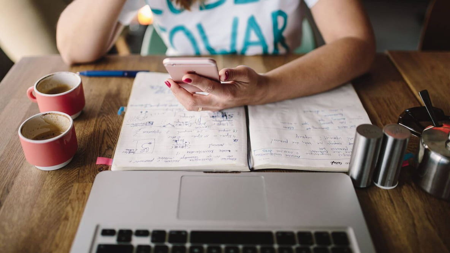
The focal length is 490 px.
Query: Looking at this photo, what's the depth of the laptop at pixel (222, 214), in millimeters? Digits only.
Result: 571
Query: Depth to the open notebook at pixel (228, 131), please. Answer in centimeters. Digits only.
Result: 69.7
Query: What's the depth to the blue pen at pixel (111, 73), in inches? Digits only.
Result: 32.8
